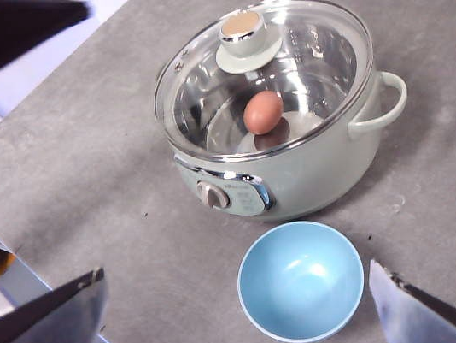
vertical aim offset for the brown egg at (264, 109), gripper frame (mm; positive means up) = 13
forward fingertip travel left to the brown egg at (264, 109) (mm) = 345
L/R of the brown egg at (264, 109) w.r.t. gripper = right
